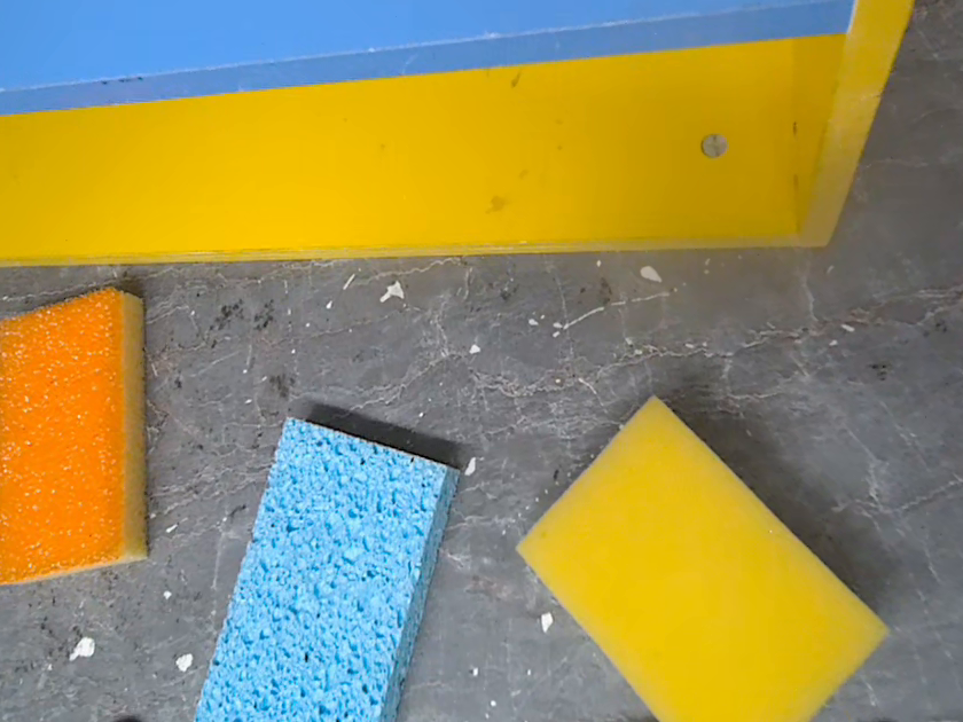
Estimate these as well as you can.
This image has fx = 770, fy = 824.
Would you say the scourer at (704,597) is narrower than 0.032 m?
Nope
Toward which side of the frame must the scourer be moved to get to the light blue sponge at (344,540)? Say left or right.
Left
